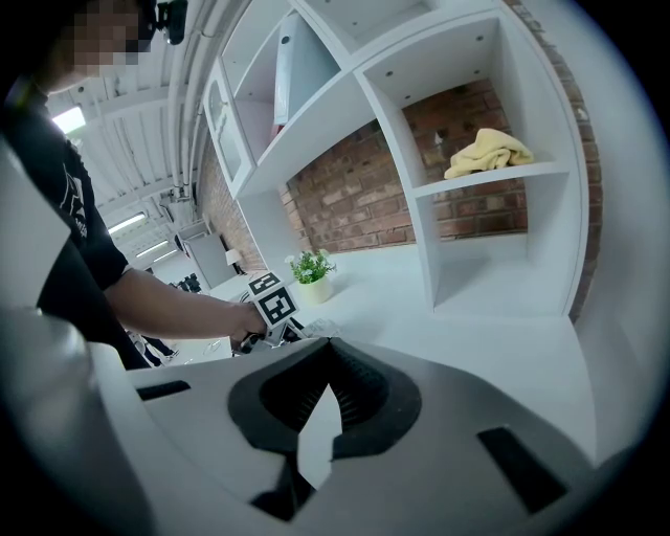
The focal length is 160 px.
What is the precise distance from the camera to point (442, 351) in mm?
214

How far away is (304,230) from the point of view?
0.941m

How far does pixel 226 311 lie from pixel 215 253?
2591 mm

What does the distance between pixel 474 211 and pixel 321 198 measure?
0.632m

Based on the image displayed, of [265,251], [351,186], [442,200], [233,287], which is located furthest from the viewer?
[233,287]

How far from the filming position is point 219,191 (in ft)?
5.343

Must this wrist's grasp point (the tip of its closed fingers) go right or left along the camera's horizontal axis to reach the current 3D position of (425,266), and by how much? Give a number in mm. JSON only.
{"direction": "right", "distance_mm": 186}

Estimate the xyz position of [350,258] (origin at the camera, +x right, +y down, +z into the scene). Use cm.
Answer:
(8.7, -2.1, 69.8)

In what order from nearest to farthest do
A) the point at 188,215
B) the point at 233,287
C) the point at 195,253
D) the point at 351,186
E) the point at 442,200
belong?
the point at 442,200, the point at 351,186, the point at 233,287, the point at 195,253, the point at 188,215

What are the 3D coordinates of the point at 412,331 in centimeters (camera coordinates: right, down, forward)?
(16.5, 13.8, 28.2)

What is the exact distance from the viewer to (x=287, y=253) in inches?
33.32

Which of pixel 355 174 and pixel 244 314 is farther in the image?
pixel 355 174

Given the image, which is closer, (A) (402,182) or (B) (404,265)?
(A) (402,182)

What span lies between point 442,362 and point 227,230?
2519 millimetres

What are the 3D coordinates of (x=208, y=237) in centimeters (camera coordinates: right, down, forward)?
(-196.3, -41.4, 216.9)

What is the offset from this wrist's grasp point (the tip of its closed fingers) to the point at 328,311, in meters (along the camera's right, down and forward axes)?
(-0.001, 0.096, 0.363)

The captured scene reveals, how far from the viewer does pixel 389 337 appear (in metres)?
0.293

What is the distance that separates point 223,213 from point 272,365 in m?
2.351

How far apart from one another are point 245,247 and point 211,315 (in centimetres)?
176.0

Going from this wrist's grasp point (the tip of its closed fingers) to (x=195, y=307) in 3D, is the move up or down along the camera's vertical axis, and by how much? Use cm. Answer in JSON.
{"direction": "down", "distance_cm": 2.4}

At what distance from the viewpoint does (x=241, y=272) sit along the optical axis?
6.570 feet

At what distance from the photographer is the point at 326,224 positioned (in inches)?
31.67

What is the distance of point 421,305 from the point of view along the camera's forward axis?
13.25 inches

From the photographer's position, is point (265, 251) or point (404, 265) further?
point (265, 251)

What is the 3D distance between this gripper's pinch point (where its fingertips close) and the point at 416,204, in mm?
249

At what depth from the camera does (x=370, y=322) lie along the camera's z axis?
0.356 meters

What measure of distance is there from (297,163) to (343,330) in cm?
62.6
